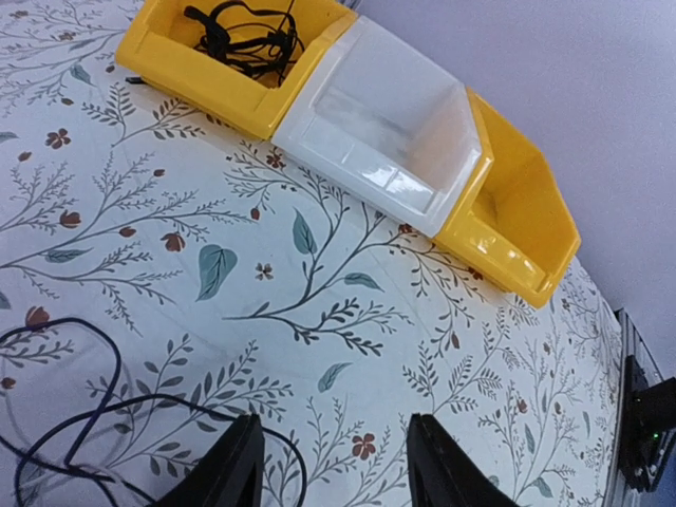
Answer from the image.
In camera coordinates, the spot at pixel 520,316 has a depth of 11.2 in.
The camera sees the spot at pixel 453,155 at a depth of 9.3 in.
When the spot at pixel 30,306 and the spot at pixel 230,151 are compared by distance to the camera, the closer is the spot at pixel 30,306.
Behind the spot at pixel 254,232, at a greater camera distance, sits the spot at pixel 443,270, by 2.5 in.
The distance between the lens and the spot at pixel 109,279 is 5.5 in.
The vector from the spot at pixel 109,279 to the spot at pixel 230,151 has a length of 4.6 in.
